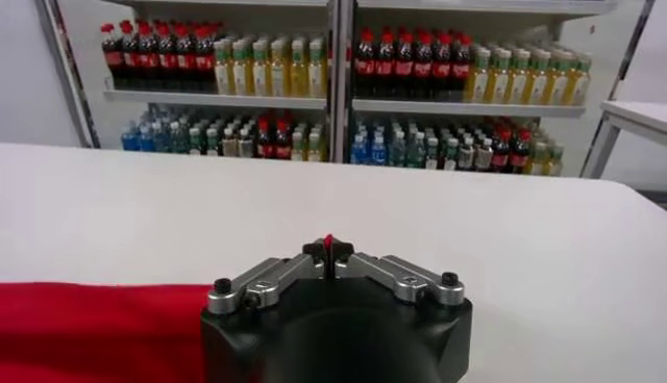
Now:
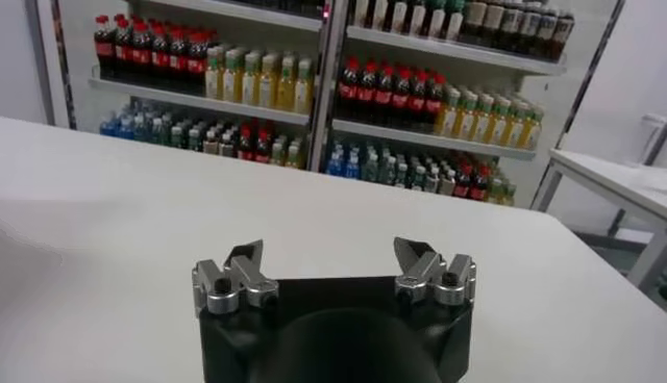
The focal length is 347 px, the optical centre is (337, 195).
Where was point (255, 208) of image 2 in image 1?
[264, 216]
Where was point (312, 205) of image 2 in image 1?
[329, 204]
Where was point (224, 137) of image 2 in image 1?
[242, 133]
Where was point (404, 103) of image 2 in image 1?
[428, 71]
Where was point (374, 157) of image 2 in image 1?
[401, 135]
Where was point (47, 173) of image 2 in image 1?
[40, 201]
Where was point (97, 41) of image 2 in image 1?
[105, 51]
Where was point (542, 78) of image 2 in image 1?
[586, 20]
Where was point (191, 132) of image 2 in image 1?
[208, 132]
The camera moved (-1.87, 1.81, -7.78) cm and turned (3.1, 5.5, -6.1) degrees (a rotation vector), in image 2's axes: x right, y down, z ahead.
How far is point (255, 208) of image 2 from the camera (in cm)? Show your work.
Match in image 1: (264, 216)
Lens distortion: small
With the camera's turn undone = (264, 216) rotated by (-3.1, -5.5, 6.1) degrees = (225, 226)
Disparity in x = 225 - 255 = -30 px
Pixels from centre = 225 - 337 = -112 px
Depth = (focal length × move right - pixels from centre × move ahead) / disparity = (347 × (-1.87) - (-112) × (-7.78)) / (-30) = (-648.89 - 871.36) / (-30) = -1520.25 / (-30) = 50.7 cm
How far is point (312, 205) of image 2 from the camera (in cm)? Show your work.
Match in image 1: (329, 204)
Lens distortion: small
With the camera's turn undone = (329, 204) rotated by (-3.1, -5.5, 6.1) degrees = (294, 220)
Disparity in x = 294 - 312 = -18 px
Pixels from centre = 294 - 337 = -43 px
Depth = (focal length × move right - pixels from centre × move ahead) / disparity = (347 × (-1.87) - (-43) × (-7.78)) / (-18) = (-648.89 - 334.54) / (-18) = -983.43 / (-18) = 54.6 cm
